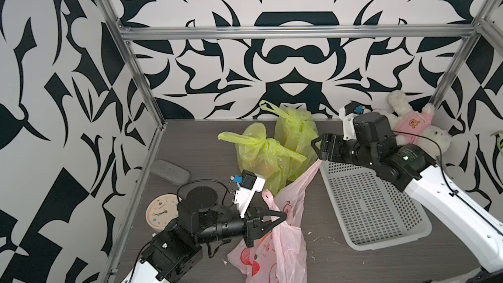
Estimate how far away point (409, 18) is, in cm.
93.5
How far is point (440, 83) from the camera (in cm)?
112.2
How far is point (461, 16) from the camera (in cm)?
93.2
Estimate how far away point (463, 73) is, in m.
1.03
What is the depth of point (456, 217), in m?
0.46
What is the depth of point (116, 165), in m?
0.96
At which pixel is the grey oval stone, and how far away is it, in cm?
(177, 176), 100.8 cm
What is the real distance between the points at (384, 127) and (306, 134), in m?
0.43
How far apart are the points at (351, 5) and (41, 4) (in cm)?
85.4
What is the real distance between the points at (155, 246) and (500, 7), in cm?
115.0
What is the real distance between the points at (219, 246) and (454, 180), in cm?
94.4
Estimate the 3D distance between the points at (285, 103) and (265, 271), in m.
0.72
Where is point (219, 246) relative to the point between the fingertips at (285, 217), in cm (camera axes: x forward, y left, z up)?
-1.7, 14.5, -6.0
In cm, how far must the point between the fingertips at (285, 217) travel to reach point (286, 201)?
18.4
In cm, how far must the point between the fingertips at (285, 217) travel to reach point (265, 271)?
18.7
